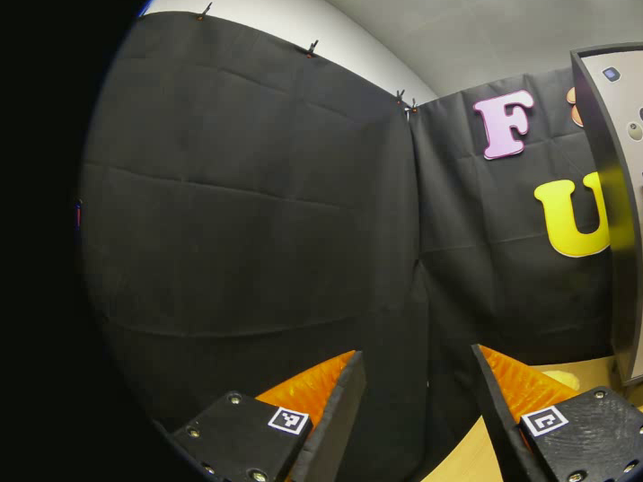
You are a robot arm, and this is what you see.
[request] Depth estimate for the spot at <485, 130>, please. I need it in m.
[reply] roughly 0.925 meters
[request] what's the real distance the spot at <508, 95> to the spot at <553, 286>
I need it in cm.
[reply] roughly 88.5 centimeters
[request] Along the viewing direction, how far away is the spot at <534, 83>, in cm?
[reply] roughly 73.0 centimeters
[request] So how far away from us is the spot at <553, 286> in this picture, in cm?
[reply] roughly 69.3 centimeters
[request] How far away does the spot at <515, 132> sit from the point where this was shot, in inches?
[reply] roughly 32.0 inches
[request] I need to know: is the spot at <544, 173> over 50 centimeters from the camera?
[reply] yes
